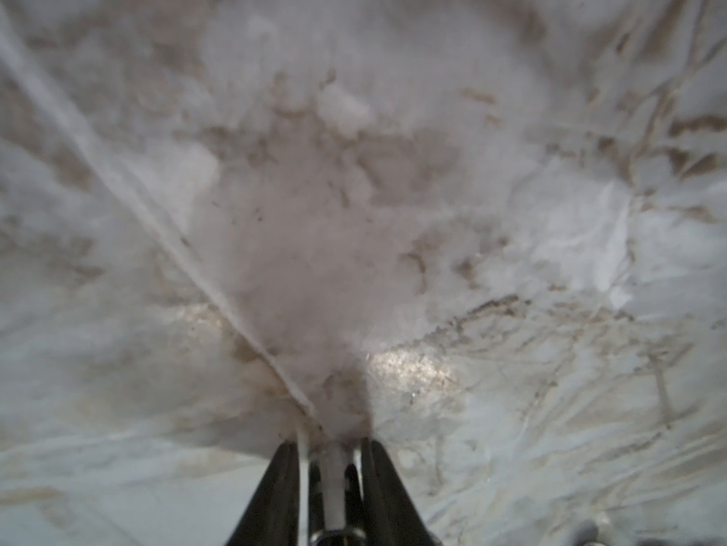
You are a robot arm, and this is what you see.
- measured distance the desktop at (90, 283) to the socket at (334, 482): 3.1 in
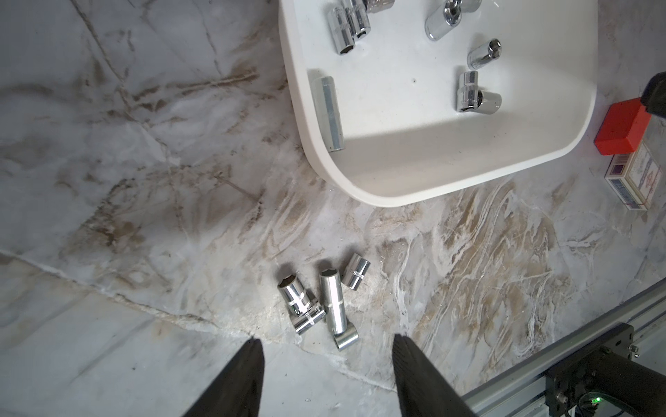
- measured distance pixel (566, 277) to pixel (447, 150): 10.3 in
